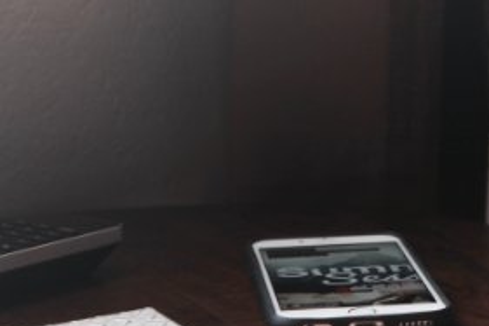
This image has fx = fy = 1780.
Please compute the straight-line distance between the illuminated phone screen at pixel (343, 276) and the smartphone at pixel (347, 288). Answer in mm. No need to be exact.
17 millimeters
